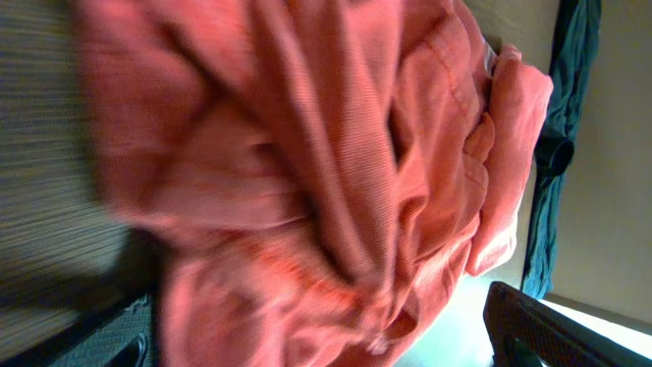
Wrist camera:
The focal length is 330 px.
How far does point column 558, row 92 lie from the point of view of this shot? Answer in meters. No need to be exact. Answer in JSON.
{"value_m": 0.51}
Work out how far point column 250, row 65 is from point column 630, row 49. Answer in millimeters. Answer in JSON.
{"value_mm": 867}
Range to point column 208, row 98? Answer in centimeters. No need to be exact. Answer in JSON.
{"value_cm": 9}
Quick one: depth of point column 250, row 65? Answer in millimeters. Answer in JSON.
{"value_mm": 85}
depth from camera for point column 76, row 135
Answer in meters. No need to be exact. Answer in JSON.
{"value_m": 0.08}
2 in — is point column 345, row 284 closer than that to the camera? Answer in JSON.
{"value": false}
